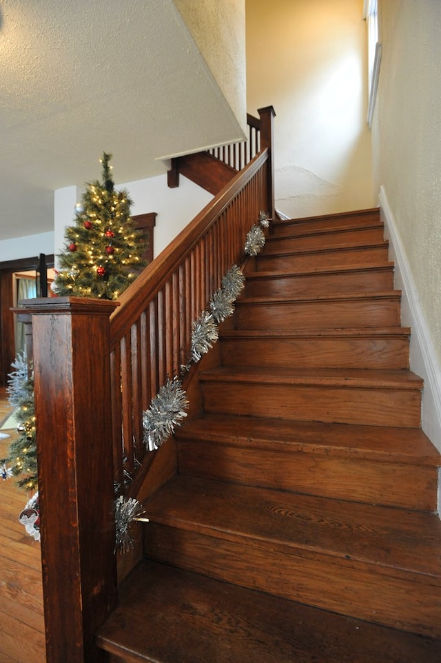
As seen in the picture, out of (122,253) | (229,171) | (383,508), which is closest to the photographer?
(383,508)

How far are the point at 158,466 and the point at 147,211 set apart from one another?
9.44 ft

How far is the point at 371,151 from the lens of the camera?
147 inches

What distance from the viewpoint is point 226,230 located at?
1972 millimetres

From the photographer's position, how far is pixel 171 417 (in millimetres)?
1200

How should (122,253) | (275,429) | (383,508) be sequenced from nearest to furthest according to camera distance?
(383,508) → (275,429) → (122,253)

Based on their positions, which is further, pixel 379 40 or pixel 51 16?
pixel 379 40

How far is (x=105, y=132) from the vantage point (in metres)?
2.44

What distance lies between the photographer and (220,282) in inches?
74.0

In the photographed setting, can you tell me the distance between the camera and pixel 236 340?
1.83 meters

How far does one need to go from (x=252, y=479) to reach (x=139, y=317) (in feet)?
2.53

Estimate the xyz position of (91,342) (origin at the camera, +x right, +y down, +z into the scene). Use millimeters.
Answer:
(-349, 31, 854)

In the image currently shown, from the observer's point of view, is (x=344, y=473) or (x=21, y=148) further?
(x=21, y=148)

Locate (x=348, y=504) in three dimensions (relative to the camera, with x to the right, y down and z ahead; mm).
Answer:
(446, 604, 1096)

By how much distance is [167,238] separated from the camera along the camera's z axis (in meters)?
3.36

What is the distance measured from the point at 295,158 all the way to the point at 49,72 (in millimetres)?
3186

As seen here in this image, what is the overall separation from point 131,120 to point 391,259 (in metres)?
2.09

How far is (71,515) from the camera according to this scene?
31.9 inches

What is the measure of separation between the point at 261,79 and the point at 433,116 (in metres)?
4.30

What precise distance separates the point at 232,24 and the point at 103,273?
2138mm

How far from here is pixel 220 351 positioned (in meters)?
1.85

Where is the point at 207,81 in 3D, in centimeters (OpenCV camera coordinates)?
(-8, -161, 203)

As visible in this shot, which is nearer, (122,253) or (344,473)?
(344,473)
